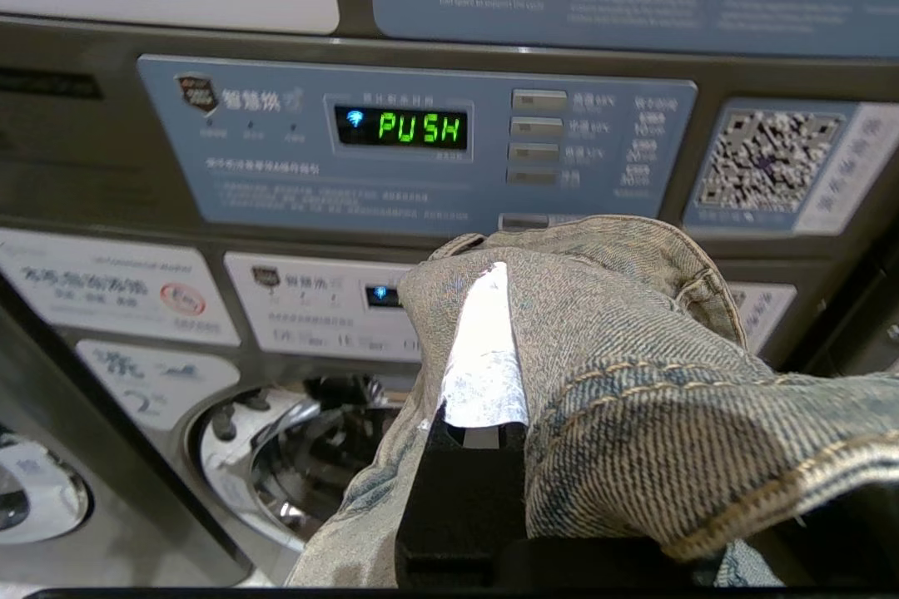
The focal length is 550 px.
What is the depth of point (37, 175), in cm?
32.8
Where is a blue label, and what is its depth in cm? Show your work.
Location: (336, 148)
Edges: (169, 140), (672, 163)
Span in the image = √((672 - 169)² + (163 - 140)²) = 504 px
Actual span ≈ 27.6 cm
Depth = focal length · actual span / span in the image = 550 · 27.6 / 504 = 30.1 cm
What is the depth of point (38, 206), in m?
0.35
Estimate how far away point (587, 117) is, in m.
0.28
